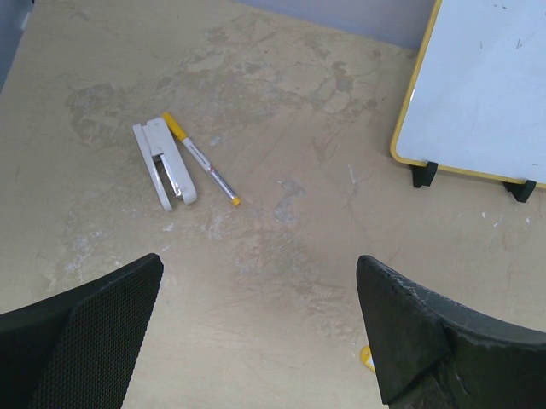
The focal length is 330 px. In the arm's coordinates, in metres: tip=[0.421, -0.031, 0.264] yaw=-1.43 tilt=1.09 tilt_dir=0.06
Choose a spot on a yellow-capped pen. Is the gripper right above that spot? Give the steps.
Yellow-capped pen: pixel (173, 125)
Spot straight below the gripper: (233, 281)
Error right in the picture ≈ -0.079 m
Error up in the picture ≈ 0.180 m
Picture right, in the arm's axes = (cos(yaw), sin(yaw)) = (cos(-1.43), sin(-1.43)) = (0.140, -0.990)
Picture up, in the arm's axes = (-sin(yaw), cos(yaw)) = (0.990, 0.140)
Move = error right × picture right + error up × picture up = -0.079 × (0.140, -0.990) + 0.180 × (0.990, 0.140) = (0.167, 0.103) m
New position = tip + move = (0.421, -0.031) + (0.167, 0.103) = (0.588, 0.072) m
Distance to move = √(0.167² + 0.103²) = 0.196 m
Lined up (within 0.02 m)? 0.196 ≥ 0.02, so no
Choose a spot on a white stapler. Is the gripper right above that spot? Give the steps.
White stapler: pixel (154, 138)
Spot straight below the gripper: (233, 281)
Error right in the picture ≈ -0.095 m
Error up in the picture ≈ 0.154 m
Picture right, in the arm's axes = (cos(yaw), sin(yaw)) = (cos(-1.43), sin(-1.43)) = (0.140, -0.990)
Picture up, in the arm's axes = (-sin(yaw), cos(yaw)) = (0.990, 0.140)
Move = error right × picture right + error up × picture up = -0.095 × (0.140, -0.990) + 0.154 × (0.990, 0.140) = (0.139, 0.116) m
New position = tip + move = (0.421, -0.031) + (0.139, 0.116) = (0.560, 0.085) m
Distance to move = √(0.139² + 0.116²) = 0.181 m
Lined up (within 0.02 m)? 0.181 ≥ 0.02, so no
